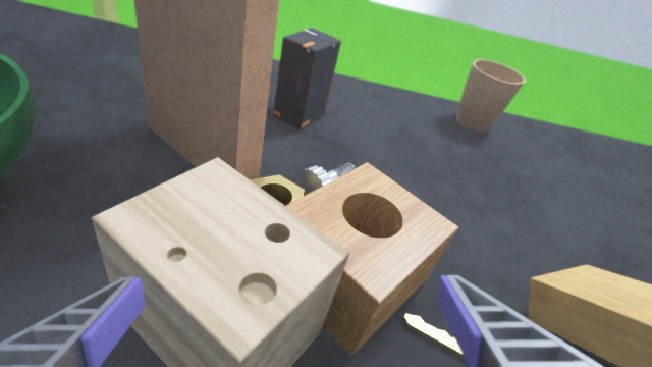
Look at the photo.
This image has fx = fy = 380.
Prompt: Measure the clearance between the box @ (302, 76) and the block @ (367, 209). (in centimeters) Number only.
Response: 9.4

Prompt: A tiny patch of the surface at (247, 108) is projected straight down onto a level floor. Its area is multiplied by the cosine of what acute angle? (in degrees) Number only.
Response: 90

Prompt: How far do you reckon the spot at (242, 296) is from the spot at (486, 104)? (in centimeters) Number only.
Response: 29.6

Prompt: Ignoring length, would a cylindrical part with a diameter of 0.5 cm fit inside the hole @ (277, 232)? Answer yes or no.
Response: Yes.

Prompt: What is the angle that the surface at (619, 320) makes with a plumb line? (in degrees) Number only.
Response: 1

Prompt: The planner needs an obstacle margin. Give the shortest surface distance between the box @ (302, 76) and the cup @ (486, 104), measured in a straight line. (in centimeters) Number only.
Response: 12.9

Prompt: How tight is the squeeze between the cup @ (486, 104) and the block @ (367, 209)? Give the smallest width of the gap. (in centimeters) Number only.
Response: 18.1

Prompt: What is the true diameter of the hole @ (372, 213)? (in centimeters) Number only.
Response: 3.0

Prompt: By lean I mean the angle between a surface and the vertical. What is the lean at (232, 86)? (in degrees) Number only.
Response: 0

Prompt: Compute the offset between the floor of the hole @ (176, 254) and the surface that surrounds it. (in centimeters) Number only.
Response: 0.4

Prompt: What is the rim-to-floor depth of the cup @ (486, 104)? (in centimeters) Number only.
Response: 4.7

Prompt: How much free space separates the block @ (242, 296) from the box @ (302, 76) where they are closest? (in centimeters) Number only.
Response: 13.0

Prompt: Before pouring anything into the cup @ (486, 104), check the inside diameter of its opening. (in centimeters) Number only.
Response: 4.4

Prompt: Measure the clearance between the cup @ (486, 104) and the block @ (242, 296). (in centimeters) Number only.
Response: 25.5

